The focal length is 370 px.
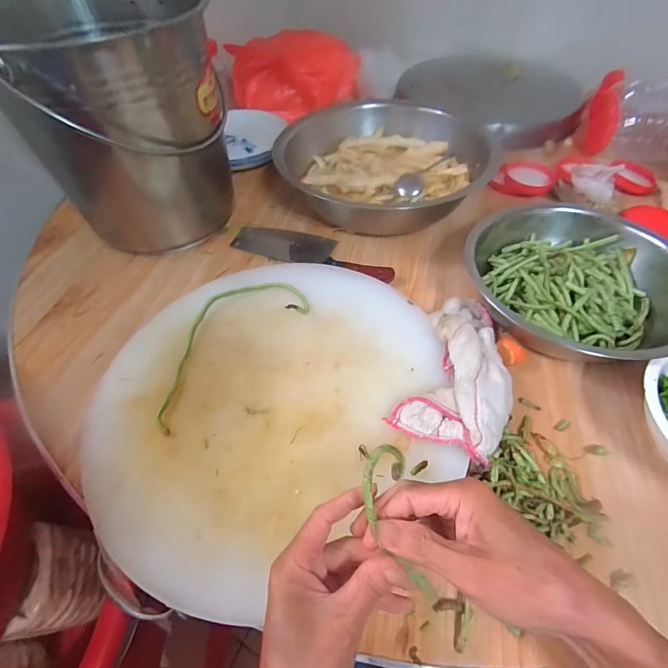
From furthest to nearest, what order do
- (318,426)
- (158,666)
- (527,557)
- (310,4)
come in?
(310,4) > (158,666) > (318,426) > (527,557)

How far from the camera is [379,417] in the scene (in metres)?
0.399

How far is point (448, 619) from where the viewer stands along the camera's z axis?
0.317 m

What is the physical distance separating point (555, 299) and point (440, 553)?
13.99 inches

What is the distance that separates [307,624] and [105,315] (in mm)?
484

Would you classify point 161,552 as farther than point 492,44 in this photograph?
No

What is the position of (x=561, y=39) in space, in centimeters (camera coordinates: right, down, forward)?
(54.5, -70.7, 88.4)

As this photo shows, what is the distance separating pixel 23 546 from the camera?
14.90 inches

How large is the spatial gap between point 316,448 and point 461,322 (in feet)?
0.743

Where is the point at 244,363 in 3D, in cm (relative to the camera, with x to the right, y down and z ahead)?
(-10.9, 3.6, 45.1)

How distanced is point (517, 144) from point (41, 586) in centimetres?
104.5

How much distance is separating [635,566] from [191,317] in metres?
0.538

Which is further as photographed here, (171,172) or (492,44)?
(492,44)

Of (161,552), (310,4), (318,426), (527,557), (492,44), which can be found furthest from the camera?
(310,4)

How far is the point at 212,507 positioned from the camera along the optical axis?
0.349m

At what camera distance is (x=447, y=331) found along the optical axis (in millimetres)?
440

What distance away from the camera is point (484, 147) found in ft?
2.013

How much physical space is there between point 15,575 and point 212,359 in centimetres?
27.4

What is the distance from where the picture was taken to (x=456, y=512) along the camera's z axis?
24.8 cm

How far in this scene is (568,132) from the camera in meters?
0.822

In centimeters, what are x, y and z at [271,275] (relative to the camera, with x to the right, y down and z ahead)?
(-9.3, -8.8, 55.1)

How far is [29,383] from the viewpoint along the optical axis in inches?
18.97
